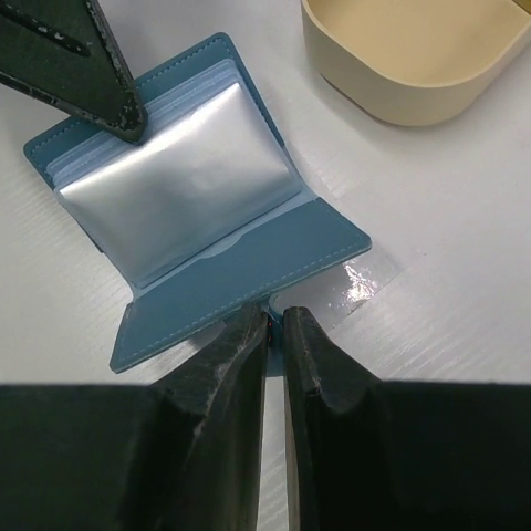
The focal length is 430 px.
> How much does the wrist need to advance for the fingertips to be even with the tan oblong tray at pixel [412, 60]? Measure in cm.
Approx. 14.7cm.
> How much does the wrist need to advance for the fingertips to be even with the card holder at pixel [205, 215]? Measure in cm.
Approx. 5.7cm.
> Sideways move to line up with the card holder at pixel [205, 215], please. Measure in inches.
Left: 1.3in.
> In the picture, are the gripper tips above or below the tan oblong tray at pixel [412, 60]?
Below.
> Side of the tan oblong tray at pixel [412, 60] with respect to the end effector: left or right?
Right.
